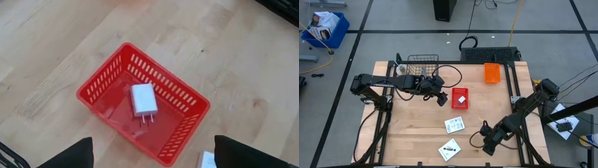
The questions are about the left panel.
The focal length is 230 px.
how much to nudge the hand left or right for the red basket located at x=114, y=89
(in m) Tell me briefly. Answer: Just about 0.037 m to the left.
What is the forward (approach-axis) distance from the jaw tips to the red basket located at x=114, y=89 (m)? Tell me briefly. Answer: Still 0.256 m.
